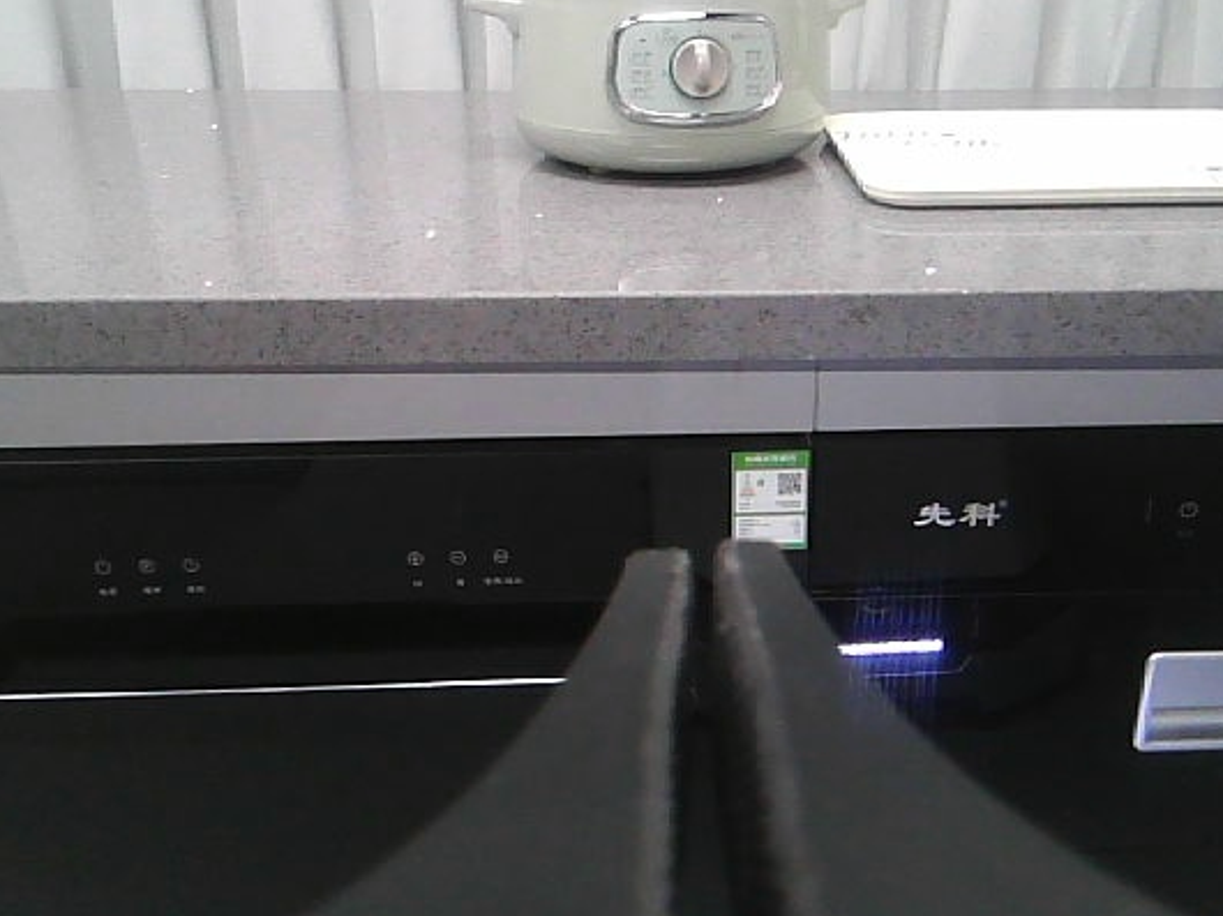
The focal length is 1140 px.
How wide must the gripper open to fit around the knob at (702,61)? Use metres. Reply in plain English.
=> Measured across, the knob at (702,61) comes to 0.041 meters.
